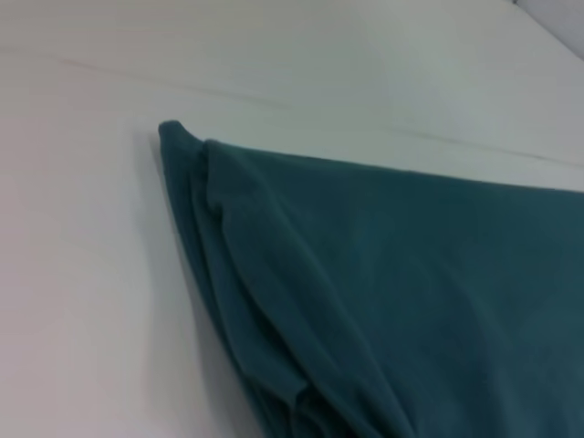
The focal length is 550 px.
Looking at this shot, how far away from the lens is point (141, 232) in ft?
0.880

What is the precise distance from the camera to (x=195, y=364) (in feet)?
0.745

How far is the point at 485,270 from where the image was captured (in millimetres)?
361

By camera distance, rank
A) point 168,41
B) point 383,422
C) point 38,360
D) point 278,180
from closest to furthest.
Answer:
point 38,360 < point 383,422 < point 278,180 < point 168,41

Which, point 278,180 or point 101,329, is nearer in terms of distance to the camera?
point 101,329

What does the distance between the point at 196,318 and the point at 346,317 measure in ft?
0.231

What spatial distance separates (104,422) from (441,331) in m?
0.180

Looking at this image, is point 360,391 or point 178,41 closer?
point 360,391

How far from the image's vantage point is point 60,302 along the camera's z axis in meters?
0.222

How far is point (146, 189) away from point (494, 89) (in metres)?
0.519

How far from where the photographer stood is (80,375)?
0.670ft

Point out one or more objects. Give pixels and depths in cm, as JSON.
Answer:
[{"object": "shirt", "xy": [411, 302], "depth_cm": 30.7}]

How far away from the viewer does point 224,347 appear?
240 millimetres

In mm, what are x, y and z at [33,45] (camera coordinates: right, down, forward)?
(-155, -109, 345)

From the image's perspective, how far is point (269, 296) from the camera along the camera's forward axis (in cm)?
25.7

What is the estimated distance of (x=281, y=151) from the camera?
37.4 cm

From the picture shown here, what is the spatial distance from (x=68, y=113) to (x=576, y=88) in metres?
0.796

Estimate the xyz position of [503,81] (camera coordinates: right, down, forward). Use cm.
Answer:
(27.7, -18.0, 71.5)
